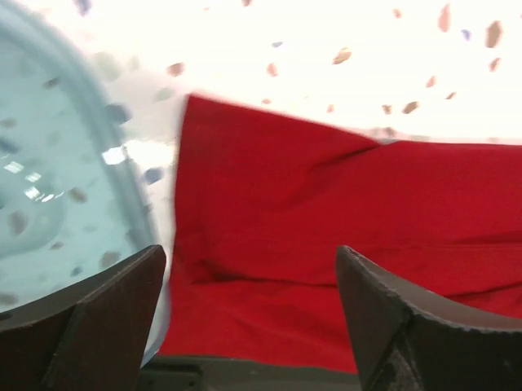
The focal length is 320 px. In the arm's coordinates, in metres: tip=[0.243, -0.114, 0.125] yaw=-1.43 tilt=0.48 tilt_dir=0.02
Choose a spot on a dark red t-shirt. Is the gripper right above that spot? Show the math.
Dark red t-shirt: pixel (327, 204)
Where the gripper would land: (245, 179)
Offset right in the image ~ 0.067 m
Offset up in the image ~ -0.022 m
Image right, in the arm's axes = (cos(yaw), sin(yaw)) = (cos(-1.43), sin(-1.43)) = (0.140, -0.990)
Image up, in the arm's axes = (-sin(yaw), cos(yaw)) = (0.990, 0.140)
Move = offset right * image right + offset up * image up = 0.067 * (0.140, -0.990) + (-0.022) * (0.990, 0.140) = (-0.012, -0.069) m
Target = tip + move = (0.243, -0.114) + (-0.012, -0.069) = (0.231, -0.183) m
Length of the move = sqrt((-0.012)**2 + (-0.069)**2) = 0.070 m
Lined up (within 0.02 m)? 0.070 >= 0.02, so no
